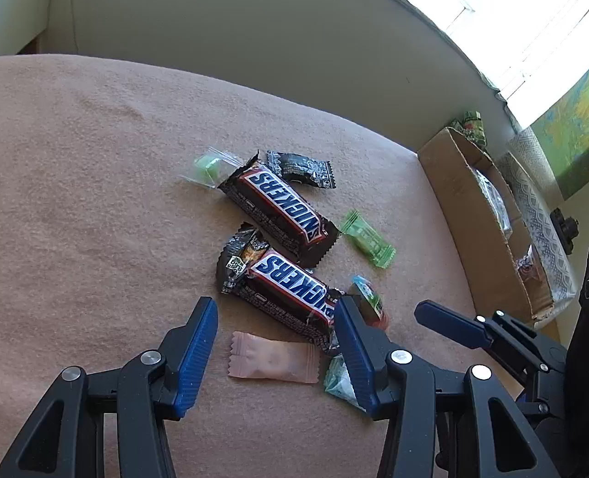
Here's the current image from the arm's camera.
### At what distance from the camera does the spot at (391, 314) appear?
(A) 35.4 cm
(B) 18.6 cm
(B)

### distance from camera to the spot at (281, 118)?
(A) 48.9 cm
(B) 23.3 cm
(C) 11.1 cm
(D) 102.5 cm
(B)

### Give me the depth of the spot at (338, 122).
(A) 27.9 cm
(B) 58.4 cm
(A)

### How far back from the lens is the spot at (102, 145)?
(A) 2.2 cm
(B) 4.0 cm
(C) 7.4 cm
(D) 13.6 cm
(D)

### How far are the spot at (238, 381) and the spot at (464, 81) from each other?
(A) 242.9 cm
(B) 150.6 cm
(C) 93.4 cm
(C)

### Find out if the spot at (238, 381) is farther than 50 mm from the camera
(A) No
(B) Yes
(B)

